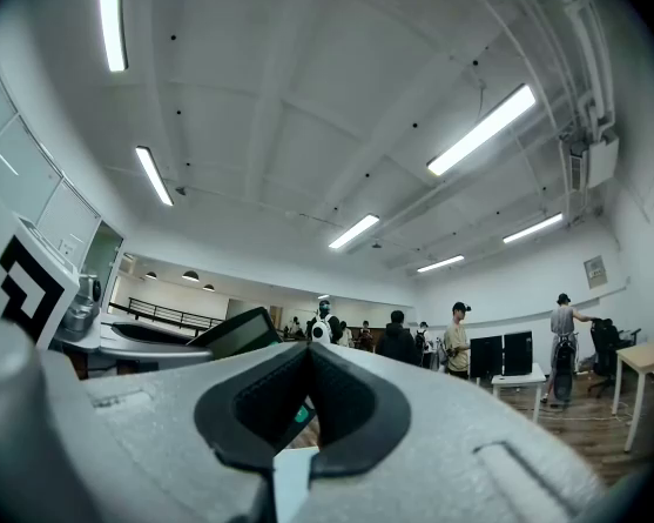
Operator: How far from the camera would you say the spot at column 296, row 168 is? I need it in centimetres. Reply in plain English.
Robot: From the viewpoint of this photo, the spot at column 296, row 168 is 258.6 cm away.
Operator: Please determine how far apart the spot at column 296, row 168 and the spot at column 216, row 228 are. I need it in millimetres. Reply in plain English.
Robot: The distance of the spot at column 296, row 168 from the spot at column 216, row 228 is about 2251 mm.
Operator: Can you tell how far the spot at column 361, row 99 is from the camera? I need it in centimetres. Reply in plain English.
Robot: The depth of the spot at column 361, row 99 is 153.9 cm.
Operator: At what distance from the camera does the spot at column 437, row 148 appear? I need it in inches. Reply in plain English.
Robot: The spot at column 437, row 148 lies at roughly 77.3 in from the camera.
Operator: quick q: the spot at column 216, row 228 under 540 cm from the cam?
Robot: yes
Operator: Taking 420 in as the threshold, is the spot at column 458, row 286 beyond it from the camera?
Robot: no
